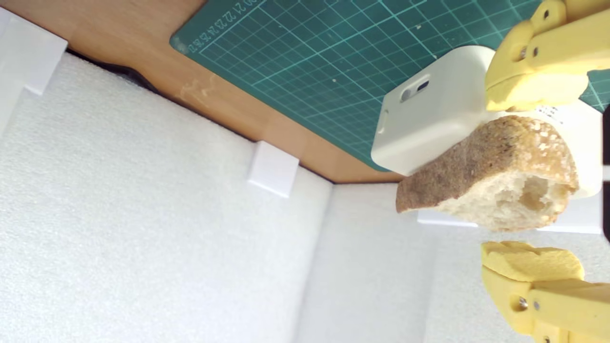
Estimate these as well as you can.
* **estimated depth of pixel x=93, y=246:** 406 millimetres
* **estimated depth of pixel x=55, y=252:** 385 millimetres
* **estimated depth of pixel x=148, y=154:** 445 millimetres
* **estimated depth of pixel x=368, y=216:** 547 millimetres
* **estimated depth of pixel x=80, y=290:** 397 millimetres
